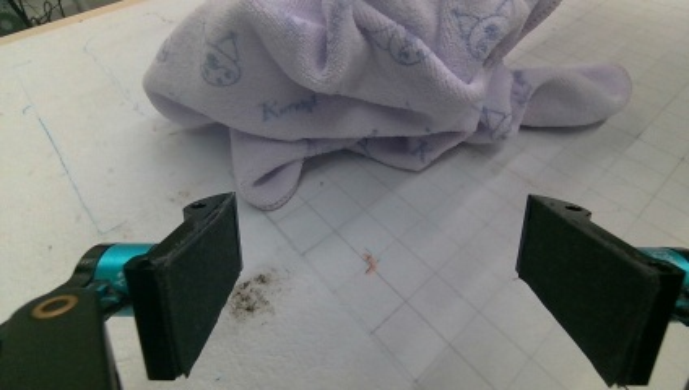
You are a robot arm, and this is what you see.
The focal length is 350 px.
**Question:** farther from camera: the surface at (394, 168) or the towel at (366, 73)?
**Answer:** The surface at (394, 168) is deeper.

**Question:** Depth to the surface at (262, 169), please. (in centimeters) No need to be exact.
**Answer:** The depth is 19 centimeters.

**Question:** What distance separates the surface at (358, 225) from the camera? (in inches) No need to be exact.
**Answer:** About 7 inches.

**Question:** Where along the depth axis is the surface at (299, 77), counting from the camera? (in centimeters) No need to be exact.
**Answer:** Estimated at 15 centimeters.

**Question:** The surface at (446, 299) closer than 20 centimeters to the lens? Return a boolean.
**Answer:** True

